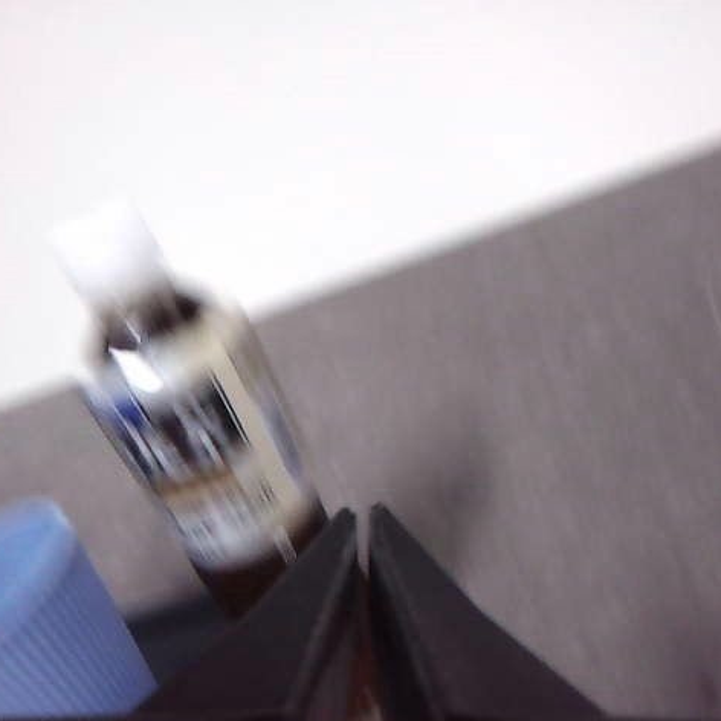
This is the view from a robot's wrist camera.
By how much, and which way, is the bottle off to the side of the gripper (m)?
left 0.057
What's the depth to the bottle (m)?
0.217
